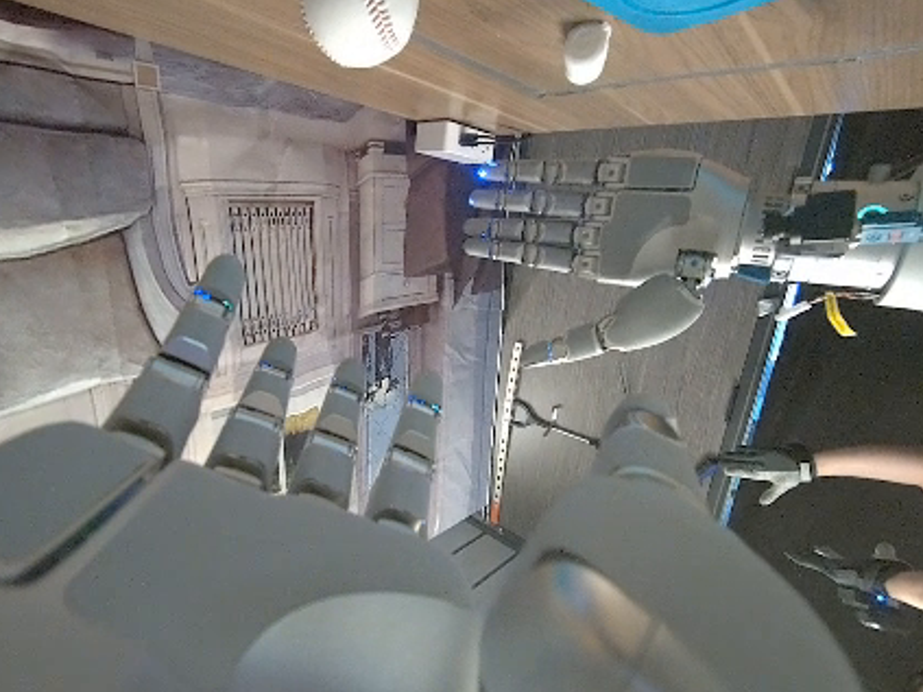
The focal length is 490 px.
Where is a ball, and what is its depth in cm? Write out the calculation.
Position in the image: (358, 7)
Endpoints: (306, 21), (413, 21)
Size in pixels = 413 − 306 = 107 px
Actual size ≈ 6.1 cm
Distance = focal length × actual size ÷ size in pixels = 490 × 6.1 ÷ 107 = 27.9 cm
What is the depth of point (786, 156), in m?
0.955
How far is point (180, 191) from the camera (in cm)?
59.0
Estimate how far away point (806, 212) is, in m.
0.245
